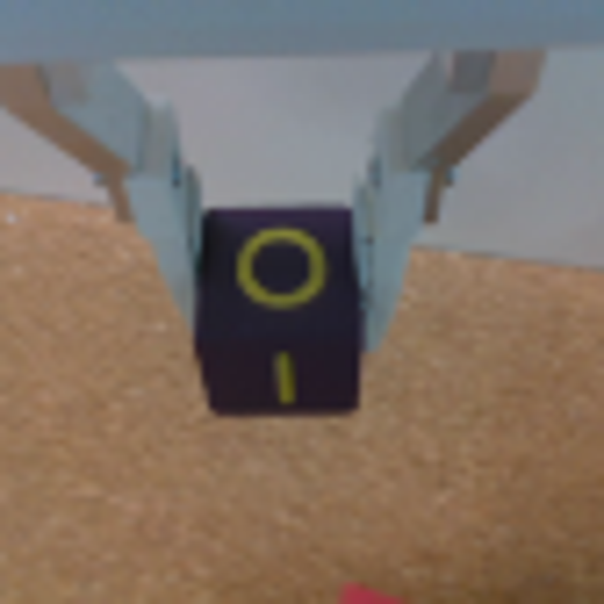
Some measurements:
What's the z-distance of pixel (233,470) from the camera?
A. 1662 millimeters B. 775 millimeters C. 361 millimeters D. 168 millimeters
C
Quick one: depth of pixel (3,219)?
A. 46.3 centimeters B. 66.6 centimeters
A
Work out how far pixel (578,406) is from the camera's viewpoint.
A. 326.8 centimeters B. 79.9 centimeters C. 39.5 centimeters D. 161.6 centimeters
C
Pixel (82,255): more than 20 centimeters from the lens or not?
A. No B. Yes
B
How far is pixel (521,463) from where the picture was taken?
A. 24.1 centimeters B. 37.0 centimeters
B
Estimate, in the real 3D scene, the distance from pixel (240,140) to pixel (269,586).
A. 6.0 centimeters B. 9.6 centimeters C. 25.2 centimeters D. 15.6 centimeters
C
